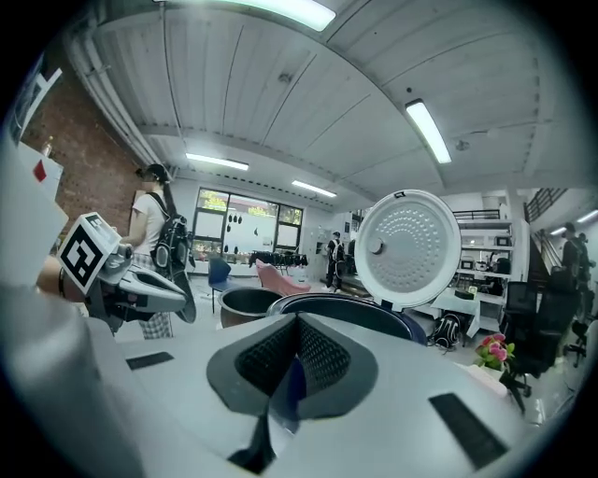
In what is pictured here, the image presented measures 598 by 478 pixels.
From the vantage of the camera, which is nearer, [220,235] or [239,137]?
[239,137]

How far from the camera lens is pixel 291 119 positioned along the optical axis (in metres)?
1.68

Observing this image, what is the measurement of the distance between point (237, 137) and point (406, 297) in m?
3.03

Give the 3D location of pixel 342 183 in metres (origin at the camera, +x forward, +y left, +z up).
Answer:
(3.321, -1.113, 1.500)

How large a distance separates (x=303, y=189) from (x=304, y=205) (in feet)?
3.01

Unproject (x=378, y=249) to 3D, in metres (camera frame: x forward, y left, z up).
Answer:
(0.340, -0.210, -0.018)

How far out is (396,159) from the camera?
207.8cm

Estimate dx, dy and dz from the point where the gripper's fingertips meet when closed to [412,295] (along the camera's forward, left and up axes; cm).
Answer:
(13.1, -24.5, -5.6)

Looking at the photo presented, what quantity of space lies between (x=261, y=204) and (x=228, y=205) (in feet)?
3.44

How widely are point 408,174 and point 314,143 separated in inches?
82.33

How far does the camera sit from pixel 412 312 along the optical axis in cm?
232.5

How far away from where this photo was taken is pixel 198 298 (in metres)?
2.32

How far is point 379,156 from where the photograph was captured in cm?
215.3

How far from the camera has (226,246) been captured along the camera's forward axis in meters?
4.14

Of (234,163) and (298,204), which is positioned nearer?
(234,163)

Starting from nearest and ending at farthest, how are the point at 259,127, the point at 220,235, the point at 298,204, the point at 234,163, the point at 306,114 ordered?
the point at 306,114, the point at 259,127, the point at 234,163, the point at 220,235, the point at 298,204

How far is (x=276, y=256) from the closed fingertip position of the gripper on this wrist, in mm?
3330

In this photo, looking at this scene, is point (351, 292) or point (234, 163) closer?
point (234, 163)

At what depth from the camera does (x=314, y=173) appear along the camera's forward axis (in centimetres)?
292.1

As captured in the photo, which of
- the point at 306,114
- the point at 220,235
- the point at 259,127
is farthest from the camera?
the point at 220,235

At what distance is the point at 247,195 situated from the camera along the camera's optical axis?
425.2cm

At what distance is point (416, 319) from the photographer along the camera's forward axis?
1.99 meters

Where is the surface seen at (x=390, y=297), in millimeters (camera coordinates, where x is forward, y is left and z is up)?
(281, -212, -125)

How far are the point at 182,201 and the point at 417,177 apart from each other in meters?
6.00

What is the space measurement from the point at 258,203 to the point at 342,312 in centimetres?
467.2

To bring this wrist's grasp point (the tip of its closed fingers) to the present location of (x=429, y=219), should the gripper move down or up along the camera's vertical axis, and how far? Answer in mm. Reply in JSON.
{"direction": "up", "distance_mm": 102}

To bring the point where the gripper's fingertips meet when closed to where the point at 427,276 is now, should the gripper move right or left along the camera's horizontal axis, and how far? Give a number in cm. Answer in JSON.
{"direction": "right", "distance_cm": 26.4}
